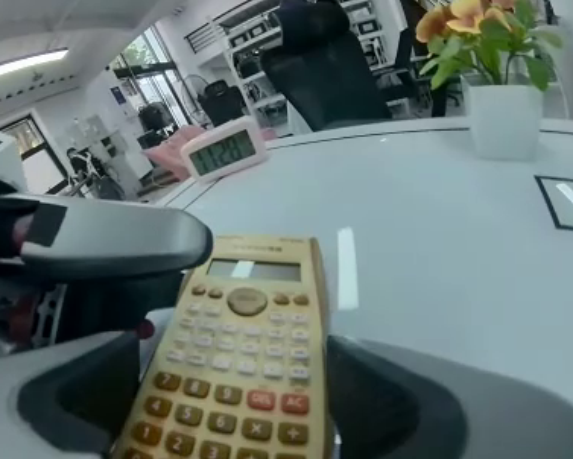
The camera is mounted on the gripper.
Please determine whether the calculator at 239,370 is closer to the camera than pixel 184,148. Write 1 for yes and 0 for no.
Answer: 1
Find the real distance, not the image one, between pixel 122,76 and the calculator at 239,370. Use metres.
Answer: I get 6.176 metres.
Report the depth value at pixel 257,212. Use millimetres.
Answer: About 247 millimetres from the camera.
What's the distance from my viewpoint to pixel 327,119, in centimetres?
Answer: It's 84.6 centimetres away.
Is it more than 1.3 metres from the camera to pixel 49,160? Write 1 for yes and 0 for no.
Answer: 1
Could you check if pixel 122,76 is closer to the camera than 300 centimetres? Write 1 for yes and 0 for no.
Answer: 0
